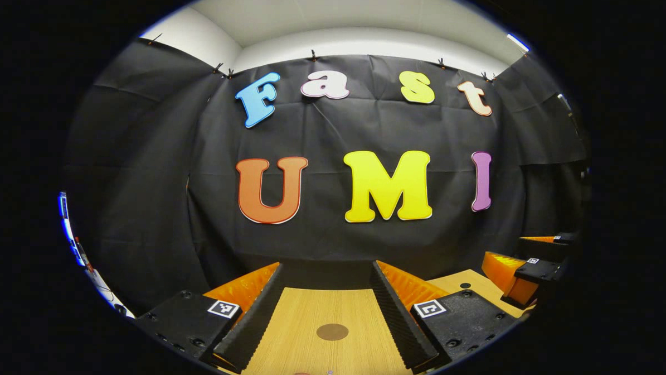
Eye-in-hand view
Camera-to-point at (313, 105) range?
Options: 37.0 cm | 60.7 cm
60.7 cm
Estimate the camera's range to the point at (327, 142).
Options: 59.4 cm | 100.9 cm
59.4 cm
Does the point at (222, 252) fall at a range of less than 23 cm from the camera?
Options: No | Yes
No
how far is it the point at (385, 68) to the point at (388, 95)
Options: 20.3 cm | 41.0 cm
20.3 cm
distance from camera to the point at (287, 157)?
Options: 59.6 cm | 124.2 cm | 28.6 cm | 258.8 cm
59.6 cm
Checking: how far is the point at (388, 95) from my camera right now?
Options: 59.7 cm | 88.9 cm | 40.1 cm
59.7 cm
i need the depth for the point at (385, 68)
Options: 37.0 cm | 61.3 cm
61.3 cm
